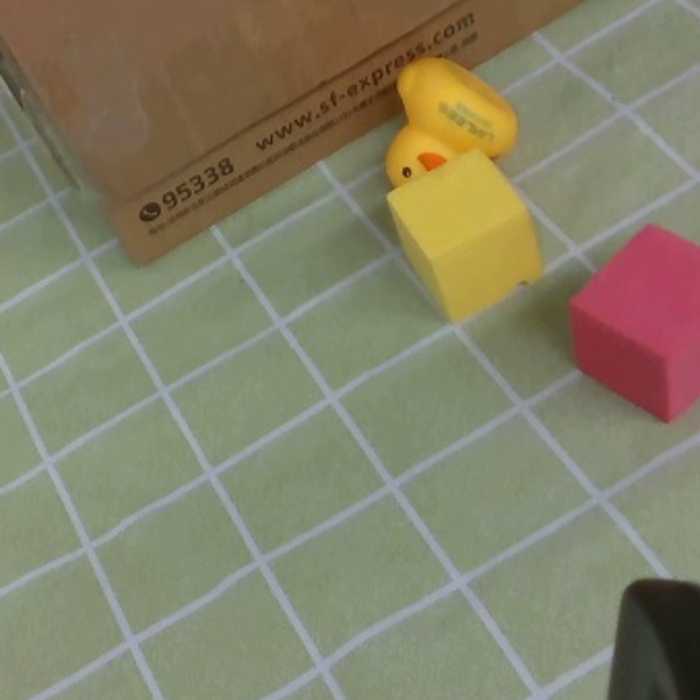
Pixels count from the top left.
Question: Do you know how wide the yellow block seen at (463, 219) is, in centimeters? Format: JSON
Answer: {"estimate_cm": 4}

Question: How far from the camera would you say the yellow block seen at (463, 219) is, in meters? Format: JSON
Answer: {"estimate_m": 0.42}

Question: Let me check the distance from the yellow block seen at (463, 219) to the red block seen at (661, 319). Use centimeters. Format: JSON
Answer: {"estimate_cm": 7}

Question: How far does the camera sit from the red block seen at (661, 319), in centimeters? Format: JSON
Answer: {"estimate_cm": 37}

